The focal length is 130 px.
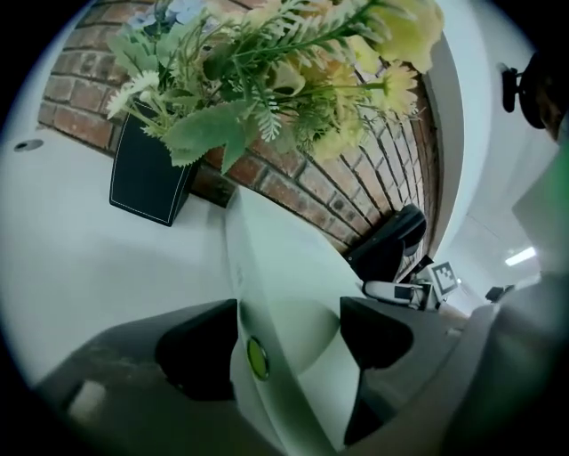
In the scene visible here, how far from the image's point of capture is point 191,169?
126mm

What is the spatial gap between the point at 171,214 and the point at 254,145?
177mm

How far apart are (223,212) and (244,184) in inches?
2.68

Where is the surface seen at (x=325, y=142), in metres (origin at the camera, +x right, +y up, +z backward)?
(0.037, 0.086, -0.115)

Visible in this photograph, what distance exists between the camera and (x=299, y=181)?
28.2 centimetres

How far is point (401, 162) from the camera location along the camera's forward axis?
34.4cm

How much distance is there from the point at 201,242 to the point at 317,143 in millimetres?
179

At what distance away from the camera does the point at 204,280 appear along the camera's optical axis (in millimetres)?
124

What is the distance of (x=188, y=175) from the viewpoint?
12.3 cm

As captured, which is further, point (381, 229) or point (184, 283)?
point (381, 229)

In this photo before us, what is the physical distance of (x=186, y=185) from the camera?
134 millimetres

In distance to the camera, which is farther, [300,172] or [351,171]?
[351,171]

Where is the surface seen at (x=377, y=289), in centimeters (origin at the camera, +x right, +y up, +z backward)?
(13.6, -9.0, -17.1)

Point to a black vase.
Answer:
(147, 179)

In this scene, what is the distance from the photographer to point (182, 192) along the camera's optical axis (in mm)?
130

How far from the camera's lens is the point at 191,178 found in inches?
6.11

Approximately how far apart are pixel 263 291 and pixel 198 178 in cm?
24.1

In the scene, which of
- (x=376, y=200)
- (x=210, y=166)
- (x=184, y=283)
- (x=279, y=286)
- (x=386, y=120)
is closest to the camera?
(x=279, y=286)
